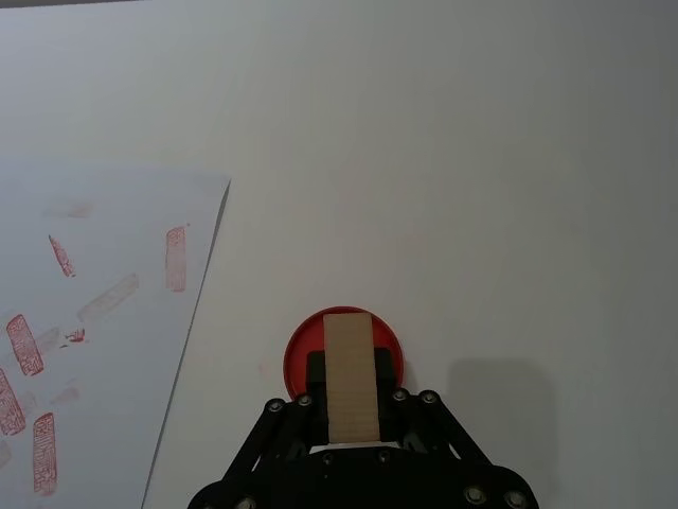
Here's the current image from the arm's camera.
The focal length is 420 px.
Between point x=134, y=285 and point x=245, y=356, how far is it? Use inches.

3.5in.

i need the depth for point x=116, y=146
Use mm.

311mm.

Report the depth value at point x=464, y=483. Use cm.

10.0cm.

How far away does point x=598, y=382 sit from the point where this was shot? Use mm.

233mm.

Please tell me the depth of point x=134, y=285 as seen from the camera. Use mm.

272mm.

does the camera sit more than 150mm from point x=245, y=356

Yes.

